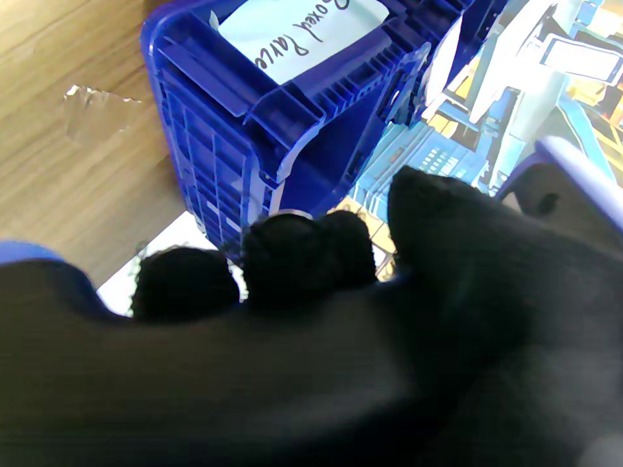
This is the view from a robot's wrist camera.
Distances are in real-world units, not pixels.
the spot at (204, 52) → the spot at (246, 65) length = 0.03m.
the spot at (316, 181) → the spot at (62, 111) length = 0.31m.
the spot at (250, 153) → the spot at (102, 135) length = 0.14m.
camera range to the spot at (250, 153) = 0.25m.
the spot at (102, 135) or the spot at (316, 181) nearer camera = The spot at (102, 135).
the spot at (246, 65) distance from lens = 0.25m.
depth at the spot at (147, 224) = 0.47m.
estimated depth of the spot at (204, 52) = 0.25m.
